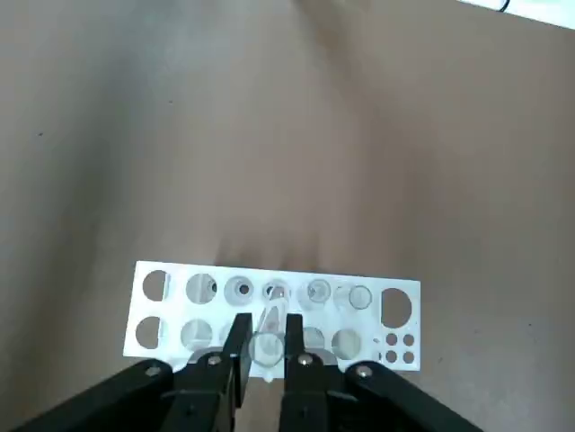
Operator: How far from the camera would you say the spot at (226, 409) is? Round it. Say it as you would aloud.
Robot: four inches
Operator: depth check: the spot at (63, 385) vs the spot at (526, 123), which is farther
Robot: the spot at (526, 123)
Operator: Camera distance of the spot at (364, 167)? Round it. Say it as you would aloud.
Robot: fifteen inches
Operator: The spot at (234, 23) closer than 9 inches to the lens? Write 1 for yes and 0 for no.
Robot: 0
